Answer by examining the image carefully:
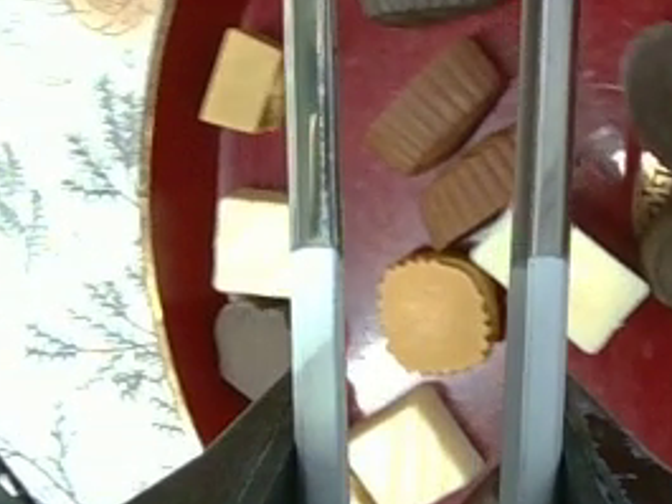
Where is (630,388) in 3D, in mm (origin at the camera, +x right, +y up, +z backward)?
(72, -33, -261)

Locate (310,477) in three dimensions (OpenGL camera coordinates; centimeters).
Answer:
(-0.2, -2.3, -11.1)

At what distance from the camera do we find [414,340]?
0.256 metres

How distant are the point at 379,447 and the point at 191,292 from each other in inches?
2.35

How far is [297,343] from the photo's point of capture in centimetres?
11.1

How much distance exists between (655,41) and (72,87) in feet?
0.507

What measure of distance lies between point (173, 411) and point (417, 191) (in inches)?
3.64

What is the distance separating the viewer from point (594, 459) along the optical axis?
0.105 meters

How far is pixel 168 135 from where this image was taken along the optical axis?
26.8 cm

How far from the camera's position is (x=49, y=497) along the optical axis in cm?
31.7

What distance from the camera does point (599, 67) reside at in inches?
10.02

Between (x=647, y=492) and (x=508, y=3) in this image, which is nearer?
(x=647, y=492)

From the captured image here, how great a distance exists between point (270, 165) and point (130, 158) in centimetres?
4.2

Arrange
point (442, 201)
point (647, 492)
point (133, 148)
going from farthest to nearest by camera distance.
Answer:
point (133, 148), point (442, 201), point (647, 492)

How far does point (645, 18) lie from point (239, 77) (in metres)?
0.096

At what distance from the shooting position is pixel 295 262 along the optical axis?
0.359 feet

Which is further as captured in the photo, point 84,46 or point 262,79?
point 84,46

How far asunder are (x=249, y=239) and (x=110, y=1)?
77mm

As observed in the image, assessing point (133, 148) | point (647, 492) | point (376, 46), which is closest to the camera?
point (647, 492)

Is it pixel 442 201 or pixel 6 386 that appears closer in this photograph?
pixel 442 201

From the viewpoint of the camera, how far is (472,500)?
0.876 ft

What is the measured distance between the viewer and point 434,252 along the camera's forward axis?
0.259m

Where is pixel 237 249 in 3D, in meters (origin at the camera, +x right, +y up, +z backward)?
(-0.023, 0.001, -0.271)
